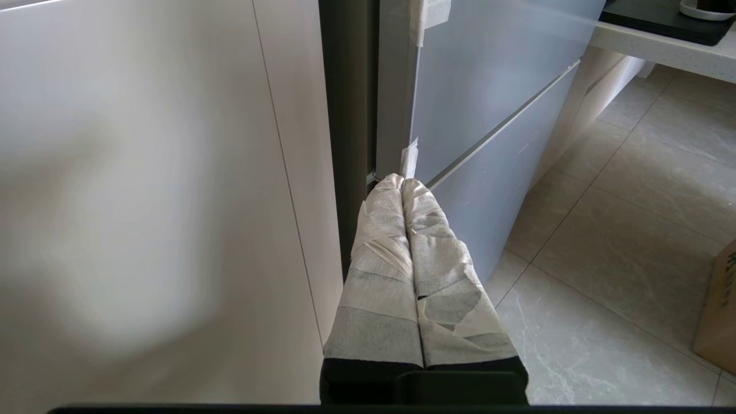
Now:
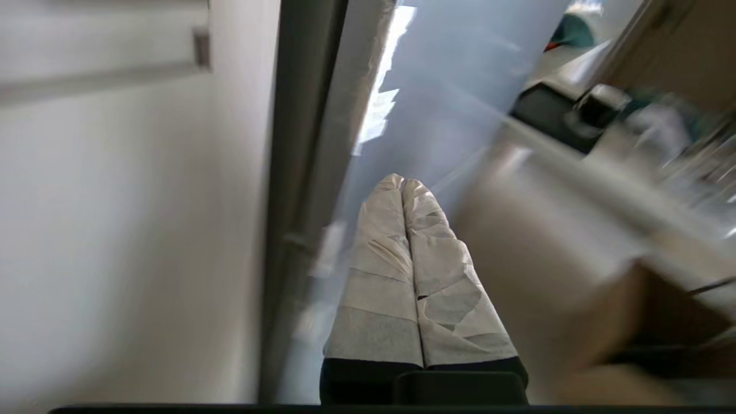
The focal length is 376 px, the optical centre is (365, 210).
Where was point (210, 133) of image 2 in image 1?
[253, 34]
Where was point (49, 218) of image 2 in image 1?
[105, 126]
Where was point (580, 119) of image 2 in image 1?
[698, 7]
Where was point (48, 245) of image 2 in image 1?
[111, 159]
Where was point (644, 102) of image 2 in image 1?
out of view
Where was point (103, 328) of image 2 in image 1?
[186, 264]
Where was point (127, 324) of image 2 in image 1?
[209, 263]
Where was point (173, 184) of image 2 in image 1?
[225, 97]
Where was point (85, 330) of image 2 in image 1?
[169, 265]
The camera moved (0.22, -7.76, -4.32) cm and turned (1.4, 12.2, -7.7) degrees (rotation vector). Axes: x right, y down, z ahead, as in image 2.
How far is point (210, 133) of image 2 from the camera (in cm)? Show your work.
Match in image 1: (253, 34)
Lens distortion: small
Corrected for the turn = (253, 34) rotated by (-1.4, -12.2, 7.7) degrees = (188, 11)
Parallax in y = 11 - 133 = -122 px
Pixels from centre = 11 - 210 = -199 px
Depth = (focal length * move down - pixels from centre * move ahead) / parallax = (376 * (-7.76) - (-199) * (-4.32)) / (-122) = (-2917.76 - 859.68) / (-122) = -3777.44 / (-122) = 31.0 cm
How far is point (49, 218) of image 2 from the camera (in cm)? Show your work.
Match in image 1: (105, 126)
Lens distortion: small
Corrected for the turn = (105, 126) rotated by (-1.4, -12.2, 7.7) degrees = (-16, 74)
Parallax in y = 74 - 218 = -144 px
Pixels from centre = 74 - 210 = -136 px
Depth = (focal length * move down - pixels from centre * move ahead) / parallax = (376 * (-7.76) - (-136) * (-4.32)) / (-144) = (-2917.76 - 587.52) / (-144) = -3505.28 / (-144) = 24.3 cm
